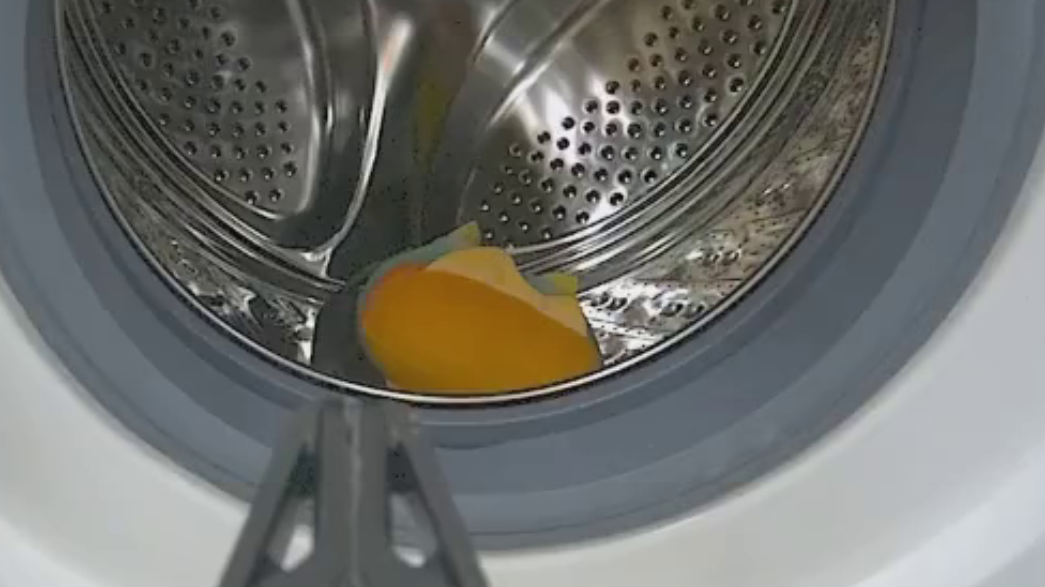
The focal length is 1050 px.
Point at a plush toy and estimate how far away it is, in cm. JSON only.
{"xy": [476, 326], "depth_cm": 57.8}
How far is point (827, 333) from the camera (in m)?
0.366
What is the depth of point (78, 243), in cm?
36.4
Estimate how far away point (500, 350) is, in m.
0.576
